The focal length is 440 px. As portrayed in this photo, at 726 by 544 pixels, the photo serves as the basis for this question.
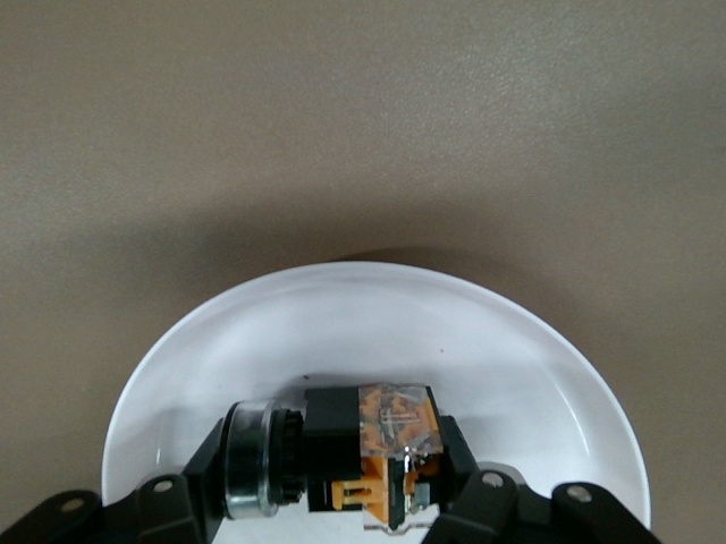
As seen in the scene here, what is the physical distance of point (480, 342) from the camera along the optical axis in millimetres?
145

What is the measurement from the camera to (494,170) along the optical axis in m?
0.14

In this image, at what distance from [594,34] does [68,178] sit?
0.576 ft

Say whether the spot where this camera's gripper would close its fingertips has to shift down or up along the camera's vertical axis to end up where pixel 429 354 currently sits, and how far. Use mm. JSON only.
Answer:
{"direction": "up", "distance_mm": 33}

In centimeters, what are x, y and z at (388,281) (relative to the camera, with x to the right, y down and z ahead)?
(0.7, 0.2, 13.9)

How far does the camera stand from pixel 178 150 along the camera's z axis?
0.477ft

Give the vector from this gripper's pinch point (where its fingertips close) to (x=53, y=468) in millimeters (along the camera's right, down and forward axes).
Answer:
(-117, 20, 15)

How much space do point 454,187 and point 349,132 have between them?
0.04m

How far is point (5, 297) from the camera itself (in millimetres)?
163

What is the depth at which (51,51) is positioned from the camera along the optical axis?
0.14 meters

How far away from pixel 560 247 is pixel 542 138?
3.5 cm

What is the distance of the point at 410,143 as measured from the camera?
0.14 meters

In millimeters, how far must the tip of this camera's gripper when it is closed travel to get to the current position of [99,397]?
94

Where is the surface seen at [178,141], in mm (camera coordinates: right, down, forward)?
(-62, -44, 145)

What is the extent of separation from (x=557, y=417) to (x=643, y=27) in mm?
124

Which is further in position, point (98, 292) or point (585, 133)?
point (98, 292)

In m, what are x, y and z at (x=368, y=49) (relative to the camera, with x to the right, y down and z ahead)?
(0.001, -0.069, 0.134)

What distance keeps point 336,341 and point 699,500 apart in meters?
0.14

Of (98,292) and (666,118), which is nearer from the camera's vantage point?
(666,118)

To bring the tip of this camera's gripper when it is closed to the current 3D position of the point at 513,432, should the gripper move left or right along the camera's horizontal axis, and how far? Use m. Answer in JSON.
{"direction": "right", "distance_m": 0.063}

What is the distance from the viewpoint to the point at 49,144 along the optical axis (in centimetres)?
14.8

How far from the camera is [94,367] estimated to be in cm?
16.6

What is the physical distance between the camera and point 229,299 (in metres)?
0.14

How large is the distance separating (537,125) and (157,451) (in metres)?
0.17
